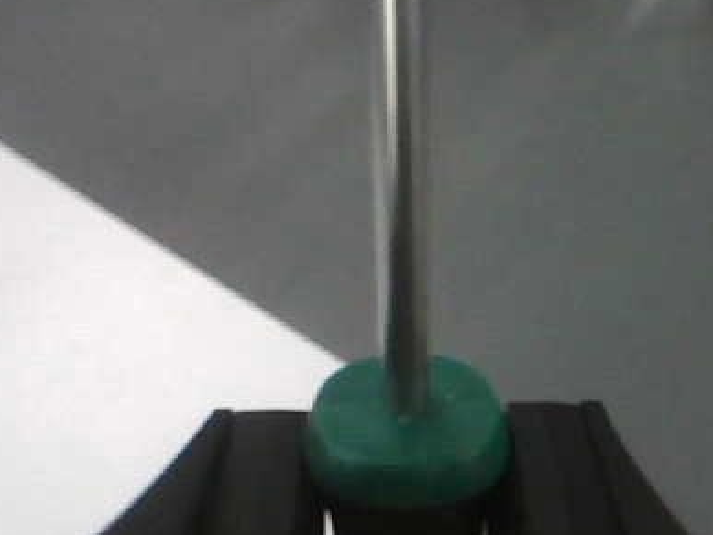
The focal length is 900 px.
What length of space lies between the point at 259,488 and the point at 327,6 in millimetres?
2184

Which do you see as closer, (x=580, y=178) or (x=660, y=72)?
(x=580, y=178)

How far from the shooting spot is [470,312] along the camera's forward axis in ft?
5.118

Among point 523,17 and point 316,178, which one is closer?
point 316,178

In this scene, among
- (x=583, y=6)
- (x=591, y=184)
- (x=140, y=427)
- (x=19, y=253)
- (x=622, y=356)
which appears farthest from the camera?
(x=583, y=6)

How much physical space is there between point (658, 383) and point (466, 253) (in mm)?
408

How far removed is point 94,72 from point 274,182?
1.736 ft

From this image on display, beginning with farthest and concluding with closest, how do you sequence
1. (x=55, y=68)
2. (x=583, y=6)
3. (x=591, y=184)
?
(x=583, y=6) → (x=55, y=68) → (x=591, y=184)

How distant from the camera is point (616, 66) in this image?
6.612 ft

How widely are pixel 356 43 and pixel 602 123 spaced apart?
0.591m

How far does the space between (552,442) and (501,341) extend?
144.6 centimetres

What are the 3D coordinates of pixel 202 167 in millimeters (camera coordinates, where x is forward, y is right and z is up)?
(1799, -303, 198)

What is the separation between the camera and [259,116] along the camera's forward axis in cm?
190.3

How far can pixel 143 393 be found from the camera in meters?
0.557

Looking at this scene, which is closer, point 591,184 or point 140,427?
point 140,427

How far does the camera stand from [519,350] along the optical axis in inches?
59.35

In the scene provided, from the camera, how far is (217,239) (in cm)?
167.5

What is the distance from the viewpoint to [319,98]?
6.372 ft

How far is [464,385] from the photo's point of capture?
0.104 m

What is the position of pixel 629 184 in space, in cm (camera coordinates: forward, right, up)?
(176.3, 54.0, 16.6)

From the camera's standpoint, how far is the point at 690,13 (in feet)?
7.064

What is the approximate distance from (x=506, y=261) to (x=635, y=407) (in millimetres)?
354

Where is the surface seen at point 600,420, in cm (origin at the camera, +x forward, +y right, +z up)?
(10.1, 2.7, -1.7)
